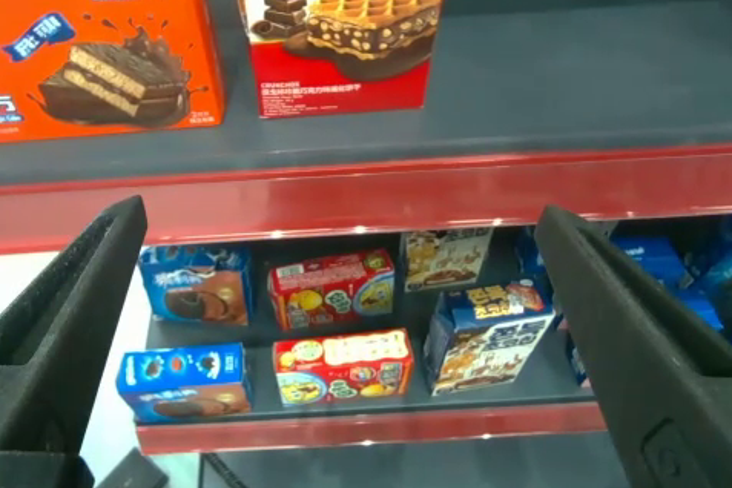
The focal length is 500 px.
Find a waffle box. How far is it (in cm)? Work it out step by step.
Location: (339, 19)
Edge pixels: (250, 41), (433, 41)
Apparent size = 433 − 250 = 183 px
True size ≈ 9.0 cm
Distance = focal length × true size ÷ apparent size = 500 × 9.0 ÷ 183 = 24.6 cm
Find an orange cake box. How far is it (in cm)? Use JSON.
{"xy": [19, 51], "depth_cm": 23.1}
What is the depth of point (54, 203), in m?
0.263
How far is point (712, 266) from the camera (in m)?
0.598
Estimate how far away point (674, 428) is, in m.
0.079
